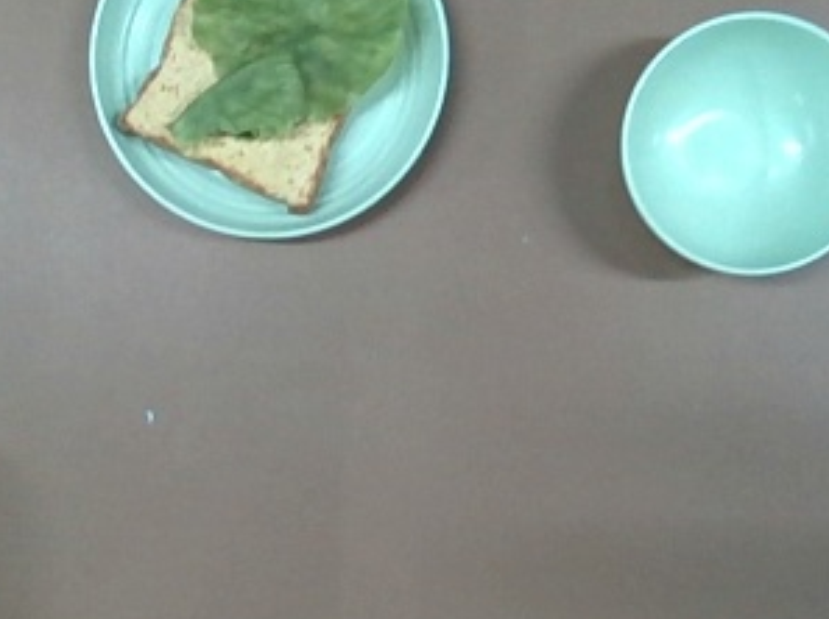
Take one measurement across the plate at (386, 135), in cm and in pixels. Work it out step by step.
True size ≈ 19.9 cm
Edge pixels: (90, 57), (447, 57)
Apparent size = 447 - 90 = 357 px
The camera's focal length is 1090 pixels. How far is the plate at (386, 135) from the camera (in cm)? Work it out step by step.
Depth = focal length · true size / apparent size = 1090 · 19.9 / 357 = 60.8 cm
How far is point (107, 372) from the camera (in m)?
0.628
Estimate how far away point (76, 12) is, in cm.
62.2
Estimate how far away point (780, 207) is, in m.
0.588
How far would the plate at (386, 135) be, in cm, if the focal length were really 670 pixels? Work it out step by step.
Depth = focal length · true size / apparent size = 670 · 19.9 / 357 = 37.3 cm
